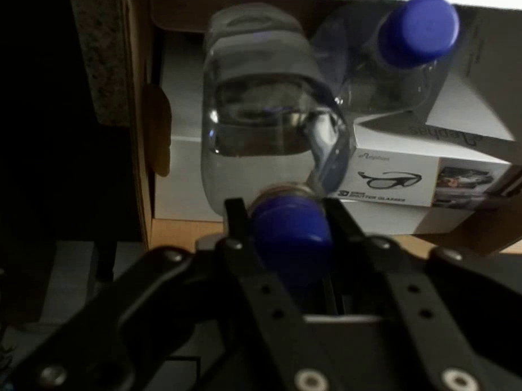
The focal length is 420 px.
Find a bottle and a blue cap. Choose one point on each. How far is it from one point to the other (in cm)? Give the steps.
Bottle: pixel (274, 140), depth: about 17.4 cm
Blue cap: pixel (421, 26), depth: about 18.4 cm
Offset in the image plane: about 8.4 cm
Depth offset = 18.4 - 17.4 = 1.0 cm
Distance = sqrt(offset in the image plane^2 + depth offset^2) = sqrt(8.4^2 + 1.0^2) = 8.5 cm
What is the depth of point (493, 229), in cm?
45.7
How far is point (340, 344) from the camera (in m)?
0.089
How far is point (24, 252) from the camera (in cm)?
254.7
